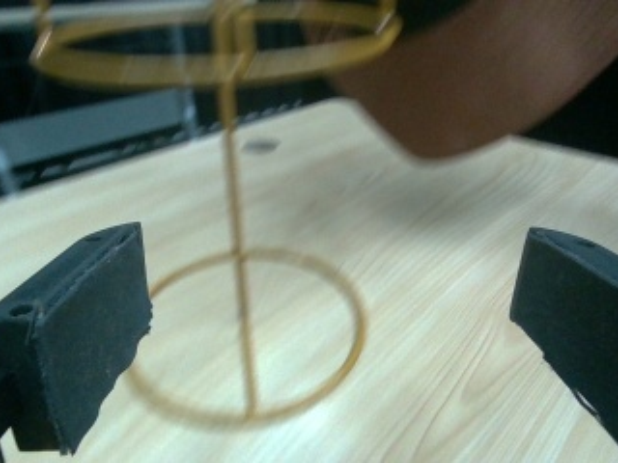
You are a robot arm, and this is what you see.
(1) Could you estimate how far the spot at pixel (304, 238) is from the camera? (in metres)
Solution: 0.377 m
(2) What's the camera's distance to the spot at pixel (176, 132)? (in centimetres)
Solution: 221.5 cm
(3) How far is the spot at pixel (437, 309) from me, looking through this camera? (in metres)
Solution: 0.296 m
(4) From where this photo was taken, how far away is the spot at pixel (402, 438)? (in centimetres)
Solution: 21.3 cm
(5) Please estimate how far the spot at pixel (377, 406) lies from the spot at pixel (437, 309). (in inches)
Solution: 3.7 in
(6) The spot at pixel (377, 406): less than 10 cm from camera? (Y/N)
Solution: N
